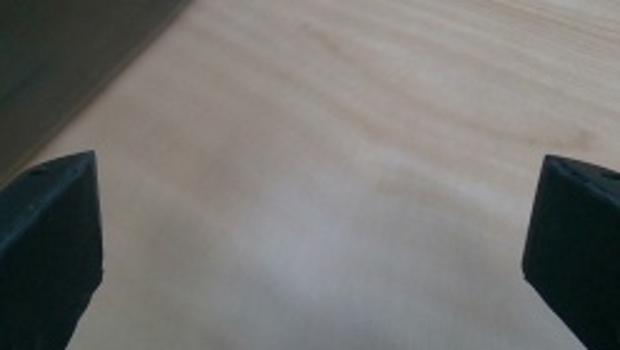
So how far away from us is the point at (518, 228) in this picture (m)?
The camera is 0.149 m from the point at (518, 228).
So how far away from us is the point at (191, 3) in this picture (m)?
The camera is 0.201 m from the point at (191, 3).
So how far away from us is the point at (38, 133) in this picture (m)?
The camera is 0.165 m from the point at (38, 133).
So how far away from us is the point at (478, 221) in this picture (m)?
The camera is 0.150 m from the point at (478, 221).
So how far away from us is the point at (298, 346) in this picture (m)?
The camera is 0.130 m from the point at (298, 346).
